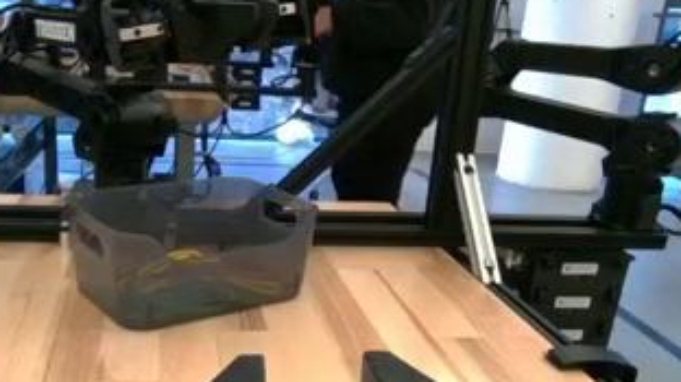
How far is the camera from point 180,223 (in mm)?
637

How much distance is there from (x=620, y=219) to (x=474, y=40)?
12.15 inches

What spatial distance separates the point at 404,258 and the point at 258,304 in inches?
8.57

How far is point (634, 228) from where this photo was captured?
89.3 centimetres

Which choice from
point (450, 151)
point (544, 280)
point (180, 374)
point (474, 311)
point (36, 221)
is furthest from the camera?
point (544, 280)

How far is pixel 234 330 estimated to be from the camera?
0.56 meters

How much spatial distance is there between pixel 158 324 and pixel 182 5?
0.819 ft

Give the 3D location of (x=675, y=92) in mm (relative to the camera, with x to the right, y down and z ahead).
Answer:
(343, -99, 789)

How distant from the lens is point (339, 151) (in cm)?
80.1

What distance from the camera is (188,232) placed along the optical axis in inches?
24.98

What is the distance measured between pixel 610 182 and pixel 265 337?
53.5 cm

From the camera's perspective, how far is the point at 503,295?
27.39 inches

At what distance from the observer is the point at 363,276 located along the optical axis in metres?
0.71

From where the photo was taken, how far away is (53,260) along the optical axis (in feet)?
2.17

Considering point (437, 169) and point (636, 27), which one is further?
point (636, 27)

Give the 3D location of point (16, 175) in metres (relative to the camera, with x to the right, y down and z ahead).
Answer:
(-1.130, -0.056, 2.368)

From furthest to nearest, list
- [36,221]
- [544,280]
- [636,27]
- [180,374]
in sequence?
[636,27] → [544,280] → [36,221] → [180,374]

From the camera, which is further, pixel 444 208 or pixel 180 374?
pixel 444 208

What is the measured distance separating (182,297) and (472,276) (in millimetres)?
320

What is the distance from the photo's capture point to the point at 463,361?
1.808ft

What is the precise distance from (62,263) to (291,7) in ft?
1.05

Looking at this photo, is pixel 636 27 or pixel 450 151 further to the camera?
pixel 636 27

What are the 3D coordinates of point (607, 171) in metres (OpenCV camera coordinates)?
(0.321, -0.021, 0.907)
